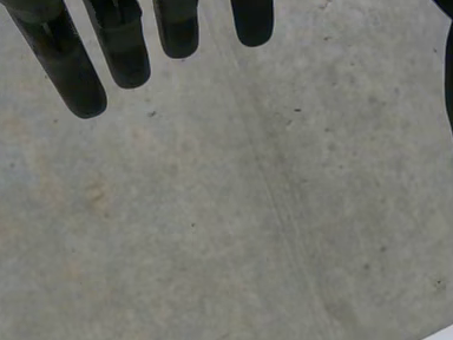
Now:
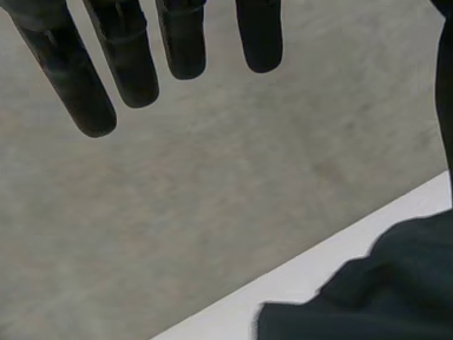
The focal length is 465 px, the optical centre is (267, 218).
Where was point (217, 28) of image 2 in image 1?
[242, 158]
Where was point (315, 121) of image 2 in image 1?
[331, 258]
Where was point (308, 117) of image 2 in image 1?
[324, 254]
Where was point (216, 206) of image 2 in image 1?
[218, 339]
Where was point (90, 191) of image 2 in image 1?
[85, 312]
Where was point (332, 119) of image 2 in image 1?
[348, 258]
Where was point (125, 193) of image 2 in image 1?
[123, 317]
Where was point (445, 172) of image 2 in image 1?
out of view
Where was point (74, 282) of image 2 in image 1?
out of view
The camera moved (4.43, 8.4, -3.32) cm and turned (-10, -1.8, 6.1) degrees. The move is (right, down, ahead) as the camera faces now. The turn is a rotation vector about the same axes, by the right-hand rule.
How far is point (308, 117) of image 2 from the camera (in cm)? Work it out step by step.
In image 1: (324, 254)
Lens distortion: small
With the camera's turn undone = (324, 254) rotated by (10, 1.8, -6.1) degrees = (338, 166)
Disparity in y = 166 - 117 = 49 px
Pixels from centre = 166 - 218 = -52 px
Depth = (focal length * move down - pixels from centre * move ahead) / disparity = (465 * 8.4 - (-52) * (-3.32)) / 49 = (3906 - 172.64) / 49 = 3733.36 / 49 = 76.2 cm
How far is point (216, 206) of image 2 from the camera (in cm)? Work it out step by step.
In image 1: (218, 339)
Lens distortion: small
With the camera's turn undone = (218, 339) rotated by (10, 1.8, -6.1) degrees = (242, 259)
Disparity in y = 259 - 206 = 53 px
Pixels from centre = 259 - 218 = 41 px
Depth = (focal length * move down - pixels from centre * move ahead) / disparity = (465 * 8.4 - 41 * (-3.32)) / 53 = (3906 - (-136.12)) / 53 = 4042.12 / 53 = 76.3 cm
